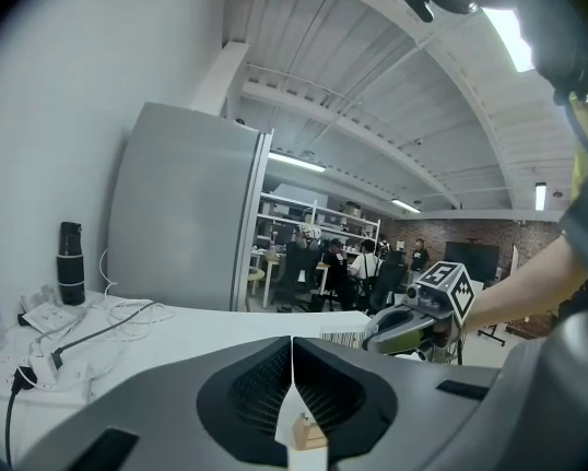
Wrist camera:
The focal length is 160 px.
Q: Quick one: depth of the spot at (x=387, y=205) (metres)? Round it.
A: Around 3.65m.
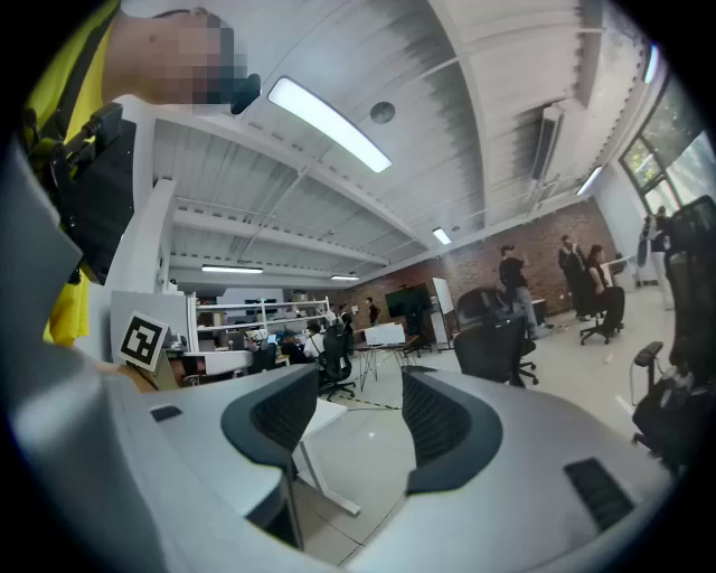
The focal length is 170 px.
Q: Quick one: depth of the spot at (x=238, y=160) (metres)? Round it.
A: Around 1.32m.
